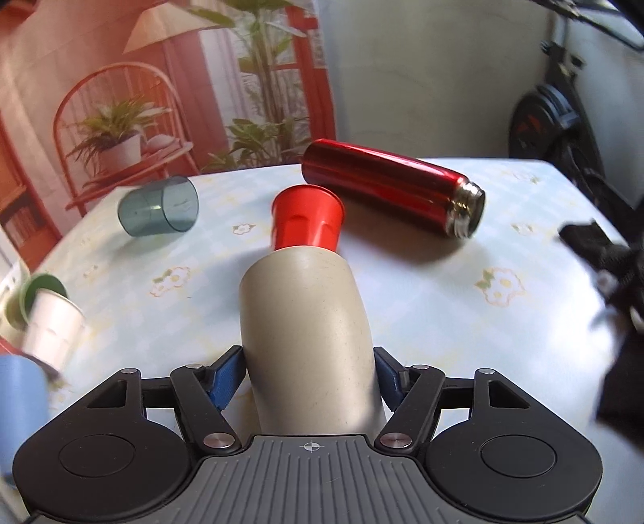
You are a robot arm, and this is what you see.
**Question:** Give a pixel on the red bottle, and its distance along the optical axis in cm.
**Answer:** (386, 184), 26.4 cm

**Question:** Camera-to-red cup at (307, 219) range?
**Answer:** about 22.2 cm

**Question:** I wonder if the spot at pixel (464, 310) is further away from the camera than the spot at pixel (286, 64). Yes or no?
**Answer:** no

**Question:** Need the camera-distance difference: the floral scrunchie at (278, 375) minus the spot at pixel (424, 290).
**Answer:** not in view

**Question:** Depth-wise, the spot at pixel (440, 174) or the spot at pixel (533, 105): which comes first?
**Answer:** the spot at pixel (440, 174)

